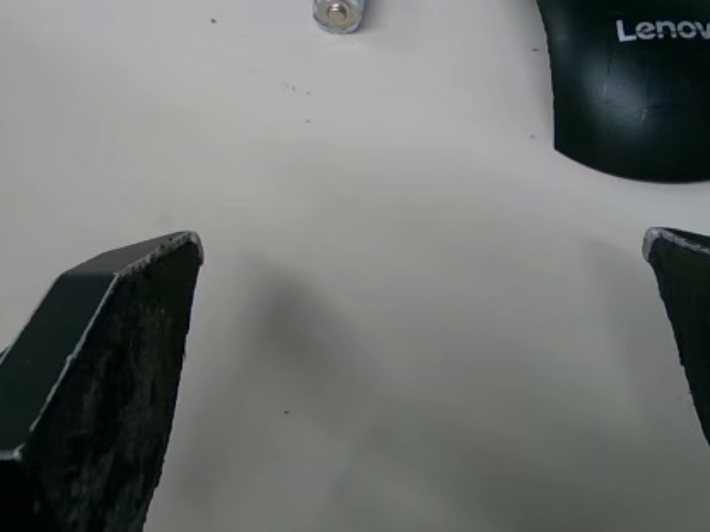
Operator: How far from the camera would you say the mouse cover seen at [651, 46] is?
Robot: 0.14 meters
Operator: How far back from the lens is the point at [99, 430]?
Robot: 0.07 meters
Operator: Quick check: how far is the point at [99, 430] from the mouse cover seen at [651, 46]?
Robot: 0.13 meters
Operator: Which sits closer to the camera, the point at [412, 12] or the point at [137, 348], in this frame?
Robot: the point at [137, 348]
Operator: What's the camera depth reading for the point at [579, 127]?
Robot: 0.15 meters
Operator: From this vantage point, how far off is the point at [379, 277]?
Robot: 0.13 meters
